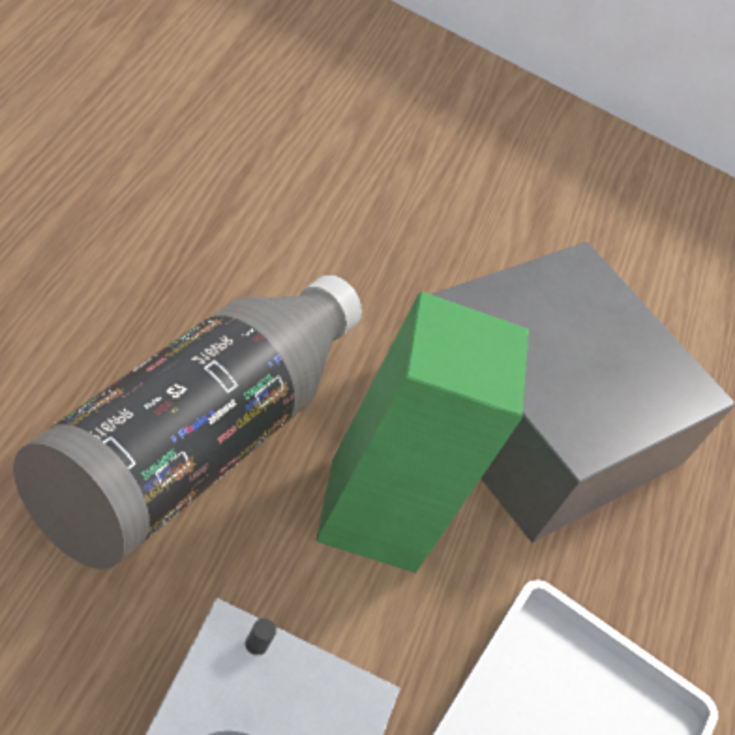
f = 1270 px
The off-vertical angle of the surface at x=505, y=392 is 90°.
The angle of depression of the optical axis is 45°.
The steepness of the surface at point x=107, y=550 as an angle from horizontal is 90°.
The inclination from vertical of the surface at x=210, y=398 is 70°.
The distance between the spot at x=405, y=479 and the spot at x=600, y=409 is 0.13 m.
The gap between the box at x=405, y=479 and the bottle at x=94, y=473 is 0.02 m.
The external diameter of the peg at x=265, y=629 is 0.01 m.
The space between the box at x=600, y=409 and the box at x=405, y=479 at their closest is 0.03 m.
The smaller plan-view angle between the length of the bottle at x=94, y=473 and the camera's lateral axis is 54°.
